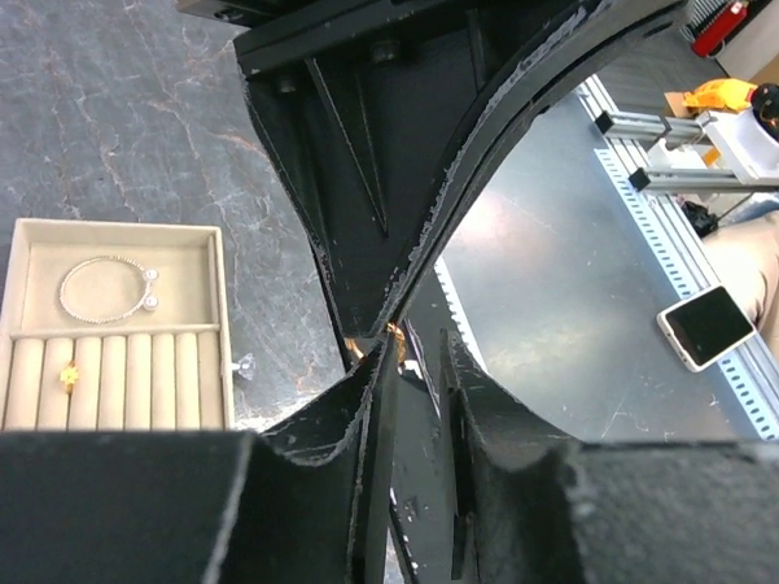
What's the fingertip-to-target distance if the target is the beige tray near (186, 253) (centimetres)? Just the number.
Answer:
32.9
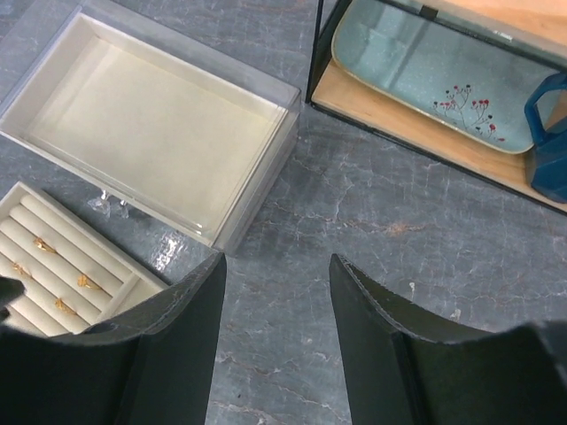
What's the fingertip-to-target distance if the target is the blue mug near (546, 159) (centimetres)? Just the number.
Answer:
28.1
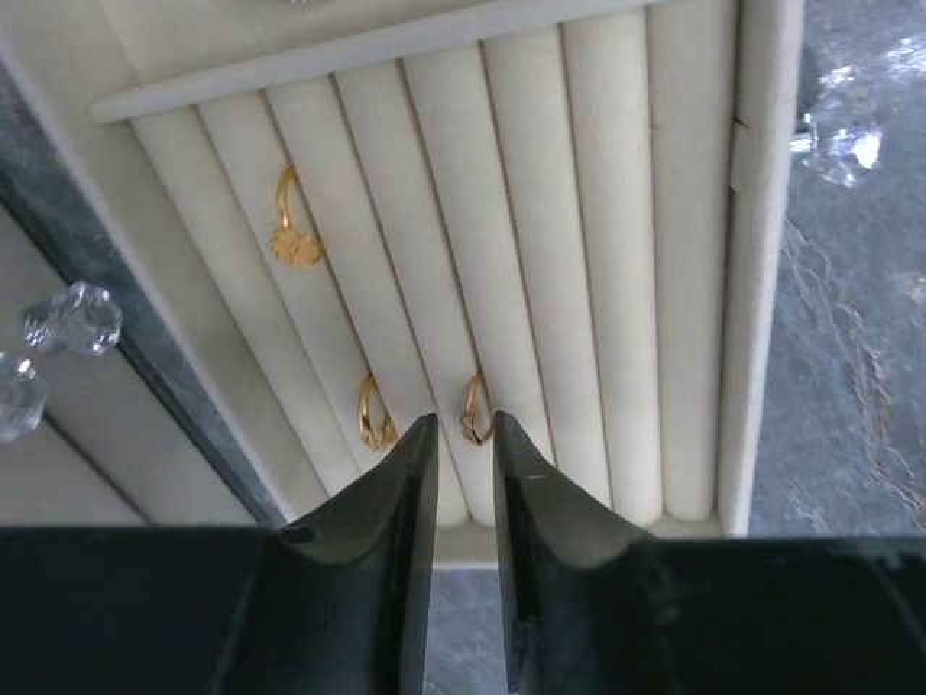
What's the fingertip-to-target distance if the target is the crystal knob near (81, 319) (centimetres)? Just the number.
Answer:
10.3
